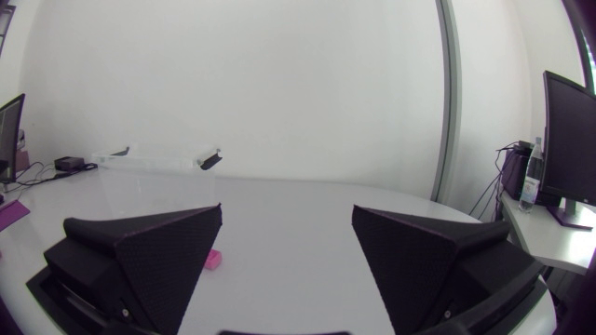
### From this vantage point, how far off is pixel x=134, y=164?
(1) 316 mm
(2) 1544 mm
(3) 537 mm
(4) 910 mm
(1)

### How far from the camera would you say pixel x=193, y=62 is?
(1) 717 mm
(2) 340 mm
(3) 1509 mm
(1)

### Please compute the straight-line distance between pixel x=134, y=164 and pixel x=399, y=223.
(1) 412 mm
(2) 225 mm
(1)

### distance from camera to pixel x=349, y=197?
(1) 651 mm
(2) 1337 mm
(1)

